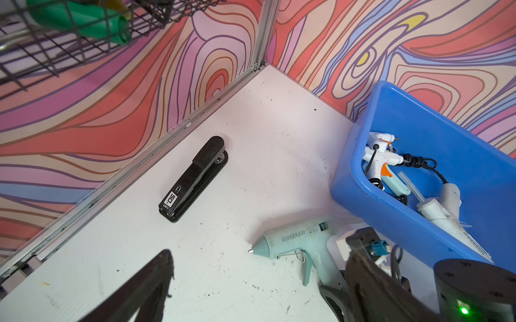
> Is the pale green glue gun near (303, 236) less than 9 cm from the gripper's fingertips? Yes or no?
no
> Is the black stapler near (210, 160) less than 30 cm from the gripper's fingertips? Yes or no?
yes
